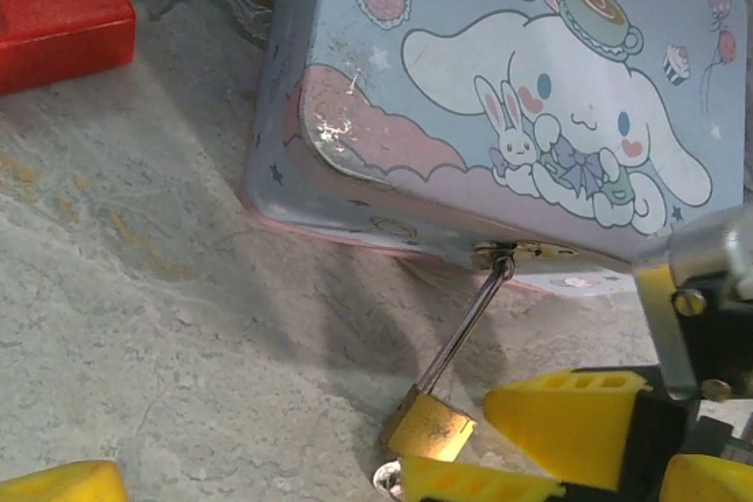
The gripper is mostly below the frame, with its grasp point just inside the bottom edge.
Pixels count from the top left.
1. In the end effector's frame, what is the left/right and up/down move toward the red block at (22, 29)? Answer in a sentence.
The gripper is lined up with the red block at (22, 29) once it moves 9.6 cm to the left and 7.3 cm up.
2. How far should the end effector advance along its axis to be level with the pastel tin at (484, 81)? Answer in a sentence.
Counting only the direction the gripper points, the pastel tin at (484, 81) is ahead of the jaw tips by 9.1 cm.
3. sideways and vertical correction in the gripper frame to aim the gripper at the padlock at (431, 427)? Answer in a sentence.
The sideways and vertical offset from the gripper's axis to the padlock at (431, 427) is 1.6 cm to the right and 6.0 cm down.
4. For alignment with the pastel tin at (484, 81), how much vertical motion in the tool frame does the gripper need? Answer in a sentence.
According to the wrist camera, the pastel tin at (484, 81) sits relative to the claw's center line at 5.9 cm up.
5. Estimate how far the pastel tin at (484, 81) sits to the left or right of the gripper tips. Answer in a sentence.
The off-center distance of the pastel tin at (484, 81) from the gripper centerline is 2.6 cm to the right.
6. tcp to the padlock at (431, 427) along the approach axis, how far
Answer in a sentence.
Along where the gripper points, the separation between its tips and the padlock at (431, 427) is 8.7 cm.
